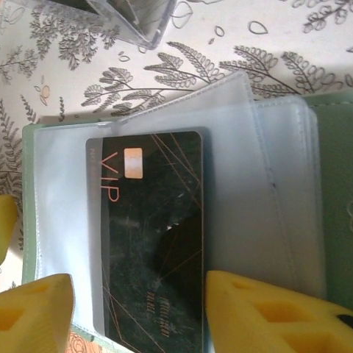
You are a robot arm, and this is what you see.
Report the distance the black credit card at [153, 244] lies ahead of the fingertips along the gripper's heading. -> 0.5 inches
